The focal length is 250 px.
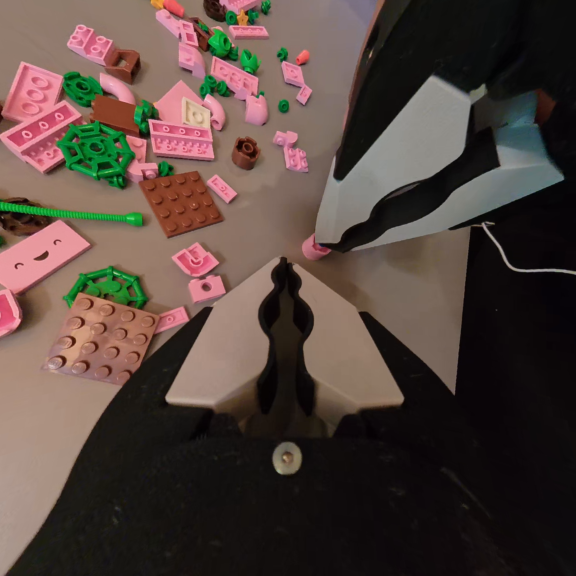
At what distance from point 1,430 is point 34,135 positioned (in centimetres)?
12.1

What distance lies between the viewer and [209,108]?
15.7 centimetres

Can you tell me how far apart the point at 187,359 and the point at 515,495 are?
0.24 meters

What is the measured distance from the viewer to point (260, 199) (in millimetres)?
163

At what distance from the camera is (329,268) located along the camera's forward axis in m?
0.17

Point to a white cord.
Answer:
(526,271)

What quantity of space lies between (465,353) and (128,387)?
248mm

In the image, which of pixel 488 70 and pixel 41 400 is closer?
pixel 488 70

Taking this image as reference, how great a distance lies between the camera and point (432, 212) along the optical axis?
0.10m

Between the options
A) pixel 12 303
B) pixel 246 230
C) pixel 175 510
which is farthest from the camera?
pixel 246 230

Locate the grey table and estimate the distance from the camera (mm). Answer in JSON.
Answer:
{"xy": [397, 295], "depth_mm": 195}

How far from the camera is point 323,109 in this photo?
0.21 metres

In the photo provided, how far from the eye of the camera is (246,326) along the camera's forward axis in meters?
0.09

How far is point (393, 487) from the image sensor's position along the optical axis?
46 mm

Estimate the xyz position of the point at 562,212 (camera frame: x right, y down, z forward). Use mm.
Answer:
(250, -69, 224)

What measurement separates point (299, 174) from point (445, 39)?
13.7 centimetres

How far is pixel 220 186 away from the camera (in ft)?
0.48

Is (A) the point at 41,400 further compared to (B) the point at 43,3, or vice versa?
(B) the point at 43,3

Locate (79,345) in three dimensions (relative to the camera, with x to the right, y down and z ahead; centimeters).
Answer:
(-8.5, 2.3, 10.3)
